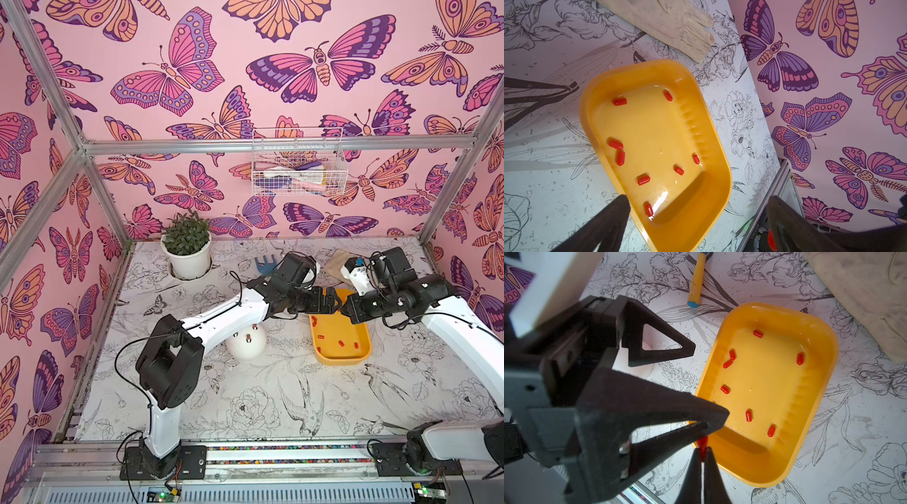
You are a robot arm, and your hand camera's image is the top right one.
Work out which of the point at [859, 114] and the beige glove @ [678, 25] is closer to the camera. The beige glove @ [678, 25].
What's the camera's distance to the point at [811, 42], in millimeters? ~394 mm.
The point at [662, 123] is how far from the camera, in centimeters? ~25.8 cm.
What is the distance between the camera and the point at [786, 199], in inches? ~20.8 in.
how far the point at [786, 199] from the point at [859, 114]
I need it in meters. ~0.343 m.
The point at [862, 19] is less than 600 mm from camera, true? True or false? True.
